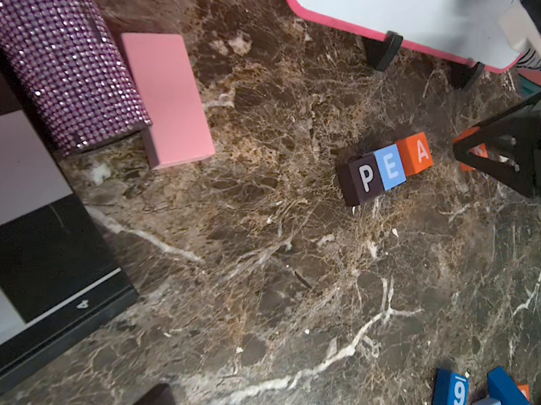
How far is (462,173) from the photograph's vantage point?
35.5 centimetres

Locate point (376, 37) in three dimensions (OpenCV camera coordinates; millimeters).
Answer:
(83, -120, 271)

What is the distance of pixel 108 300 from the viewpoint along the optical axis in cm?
16.1

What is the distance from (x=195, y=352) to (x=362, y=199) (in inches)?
5.37

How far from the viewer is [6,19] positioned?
15.5 cm

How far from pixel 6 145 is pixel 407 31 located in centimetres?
26.2

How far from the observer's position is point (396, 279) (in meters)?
0.285

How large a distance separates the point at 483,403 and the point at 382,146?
24.6 centimetres

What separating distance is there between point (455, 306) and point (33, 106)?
0.332m

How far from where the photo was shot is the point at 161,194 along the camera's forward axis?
204 millimetres

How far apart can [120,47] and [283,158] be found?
10.1 cm

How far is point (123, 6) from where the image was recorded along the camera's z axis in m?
0.205

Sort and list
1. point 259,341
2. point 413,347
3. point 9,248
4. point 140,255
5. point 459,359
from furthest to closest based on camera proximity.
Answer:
point 459,359 > point 413,347 > point 259,341 > point 140,255 > point 9,248

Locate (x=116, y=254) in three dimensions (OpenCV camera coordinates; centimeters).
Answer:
(-6.7, 2.2, 19.1)

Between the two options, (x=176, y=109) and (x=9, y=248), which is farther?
(x=176, y=109)

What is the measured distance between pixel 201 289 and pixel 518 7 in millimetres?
257

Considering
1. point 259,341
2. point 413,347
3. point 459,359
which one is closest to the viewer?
point 259,341

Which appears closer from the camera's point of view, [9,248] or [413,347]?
[9,248]

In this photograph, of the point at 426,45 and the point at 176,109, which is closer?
the point at 176,109

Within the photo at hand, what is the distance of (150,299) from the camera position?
196mm

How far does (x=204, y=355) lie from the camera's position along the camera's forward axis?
0.205m

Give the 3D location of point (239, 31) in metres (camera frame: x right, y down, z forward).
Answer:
(-0.016, -0.100, 0.238)

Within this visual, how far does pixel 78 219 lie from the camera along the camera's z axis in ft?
0.523
